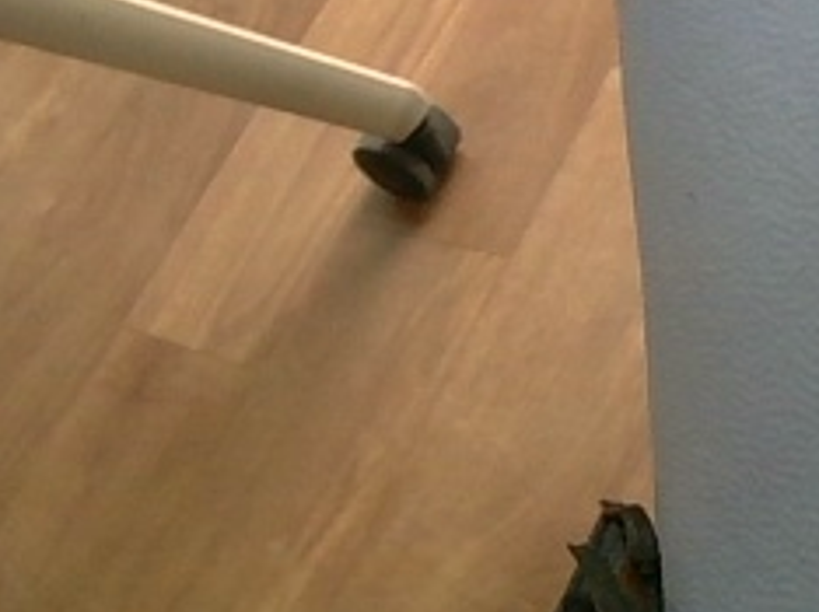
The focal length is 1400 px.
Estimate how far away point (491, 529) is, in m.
0.630
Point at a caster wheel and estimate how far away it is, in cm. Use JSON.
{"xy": [407, 169], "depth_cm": 72.4}
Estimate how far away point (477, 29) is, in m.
0.814
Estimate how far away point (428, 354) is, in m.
0.700
